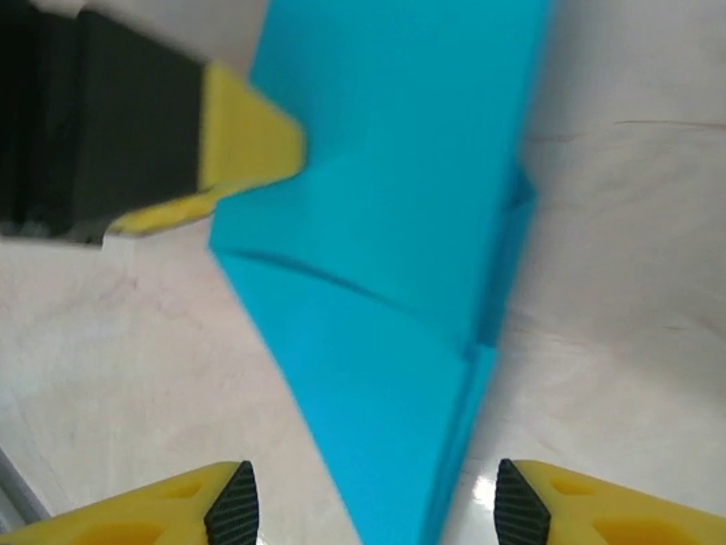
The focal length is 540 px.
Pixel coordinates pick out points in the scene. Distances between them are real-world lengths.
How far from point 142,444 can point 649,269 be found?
0.228 meters

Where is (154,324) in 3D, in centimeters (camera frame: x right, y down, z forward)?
(-9.7, 2.4, 24.8)

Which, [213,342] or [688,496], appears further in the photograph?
[213,342]

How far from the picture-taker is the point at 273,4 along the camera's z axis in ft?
0.590

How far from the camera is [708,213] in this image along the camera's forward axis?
0.128 m

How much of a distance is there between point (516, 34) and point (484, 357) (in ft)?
0.290

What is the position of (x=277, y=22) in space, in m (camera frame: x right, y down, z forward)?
(-0.029, -0.083, 0.180)

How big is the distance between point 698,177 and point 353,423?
11.5cm

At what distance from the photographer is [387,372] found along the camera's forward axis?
0.159 metres

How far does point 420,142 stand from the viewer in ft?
0.521

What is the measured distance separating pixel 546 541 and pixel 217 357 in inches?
6.98

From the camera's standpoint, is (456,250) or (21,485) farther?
(21,485)

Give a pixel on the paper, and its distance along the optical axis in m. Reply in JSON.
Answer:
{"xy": [401, 230], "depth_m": 0.160}

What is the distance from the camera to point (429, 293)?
0.154 metres

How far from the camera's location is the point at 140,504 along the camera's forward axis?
73mm

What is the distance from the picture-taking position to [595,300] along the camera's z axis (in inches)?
5.58

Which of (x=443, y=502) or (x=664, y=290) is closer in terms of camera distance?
(x=664, y=290)

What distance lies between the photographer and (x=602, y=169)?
14.2 centimetres
